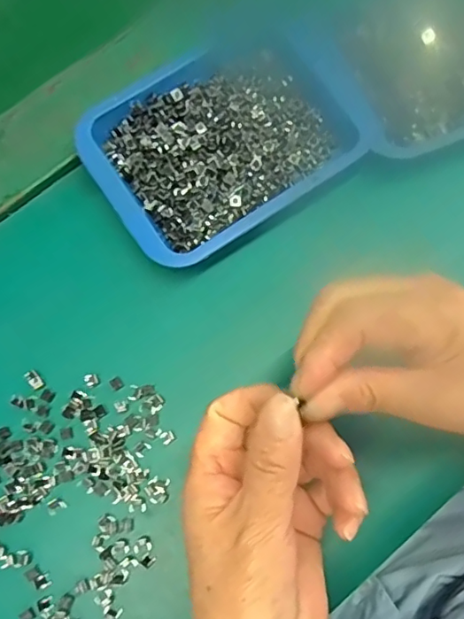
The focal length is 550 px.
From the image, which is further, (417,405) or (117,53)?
(117,53)

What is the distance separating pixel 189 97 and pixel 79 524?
0.265 m

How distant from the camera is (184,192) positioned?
341 mm

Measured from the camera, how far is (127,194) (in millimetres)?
334

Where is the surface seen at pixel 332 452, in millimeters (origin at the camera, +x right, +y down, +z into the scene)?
(44, 62, 229)

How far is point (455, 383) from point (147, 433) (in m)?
0.173

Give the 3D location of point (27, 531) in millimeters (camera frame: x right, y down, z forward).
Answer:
(-113, 123, 300)

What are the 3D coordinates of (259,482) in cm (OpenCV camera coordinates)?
(1.1, 6.9, 21.3)

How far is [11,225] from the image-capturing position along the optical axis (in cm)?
35.4

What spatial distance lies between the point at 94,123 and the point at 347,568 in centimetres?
30.4

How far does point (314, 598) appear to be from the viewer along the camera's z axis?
9.11 inches

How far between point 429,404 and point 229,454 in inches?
3.52

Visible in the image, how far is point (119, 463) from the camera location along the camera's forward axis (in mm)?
306

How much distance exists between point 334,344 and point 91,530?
178 mm

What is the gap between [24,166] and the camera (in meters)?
0.359

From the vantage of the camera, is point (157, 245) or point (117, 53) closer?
point (157, 245)

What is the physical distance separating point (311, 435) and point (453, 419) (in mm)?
62

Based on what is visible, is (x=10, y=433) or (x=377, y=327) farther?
(x=10, y=433)

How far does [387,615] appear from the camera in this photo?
1.108ft

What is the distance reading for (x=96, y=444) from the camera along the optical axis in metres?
0.310

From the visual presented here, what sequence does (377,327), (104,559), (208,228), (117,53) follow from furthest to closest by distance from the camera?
(117,53) → (208,228) → (104,559) → (377,327)

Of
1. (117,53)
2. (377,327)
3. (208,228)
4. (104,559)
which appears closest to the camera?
(377,327)

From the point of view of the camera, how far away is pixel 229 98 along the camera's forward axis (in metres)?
0.360
